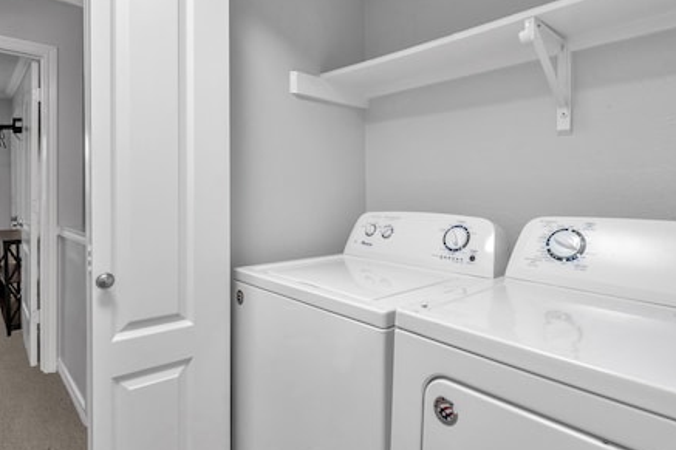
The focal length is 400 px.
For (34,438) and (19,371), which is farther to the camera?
(19,371)

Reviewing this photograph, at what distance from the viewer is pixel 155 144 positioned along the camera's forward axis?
116 centimetres

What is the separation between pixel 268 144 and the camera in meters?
1.53

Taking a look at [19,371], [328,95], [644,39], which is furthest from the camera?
[19,371]

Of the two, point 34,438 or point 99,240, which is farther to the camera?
point 34,438

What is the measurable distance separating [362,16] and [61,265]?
2490mm

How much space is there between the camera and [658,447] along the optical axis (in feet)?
1.77

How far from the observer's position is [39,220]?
2.73 meters

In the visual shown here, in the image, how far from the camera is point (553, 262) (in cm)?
108

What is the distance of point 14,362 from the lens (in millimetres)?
3001

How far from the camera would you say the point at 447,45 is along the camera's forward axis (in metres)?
1.23

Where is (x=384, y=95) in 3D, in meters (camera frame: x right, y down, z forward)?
(0.21, -0.58, 1.75)

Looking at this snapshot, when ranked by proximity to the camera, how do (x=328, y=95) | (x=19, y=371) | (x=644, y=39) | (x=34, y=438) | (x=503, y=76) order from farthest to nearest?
(x=19, y=371) → (x=34, y=438) → (x=328, y=95) → (x=503, y=76) → (x=644, y=39)

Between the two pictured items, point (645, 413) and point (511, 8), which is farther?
point (511, 8)

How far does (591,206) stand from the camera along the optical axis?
120cm

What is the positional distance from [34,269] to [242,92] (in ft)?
7.81

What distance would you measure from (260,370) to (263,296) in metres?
0.23

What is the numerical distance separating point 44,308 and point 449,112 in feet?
9.58

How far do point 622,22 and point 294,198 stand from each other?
47.1 inches

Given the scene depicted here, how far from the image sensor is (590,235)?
3.43ft

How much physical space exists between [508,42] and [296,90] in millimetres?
770

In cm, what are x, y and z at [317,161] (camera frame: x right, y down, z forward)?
(-8, -27, 168)

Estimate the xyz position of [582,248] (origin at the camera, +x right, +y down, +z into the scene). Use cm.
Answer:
(64, 6, 104)
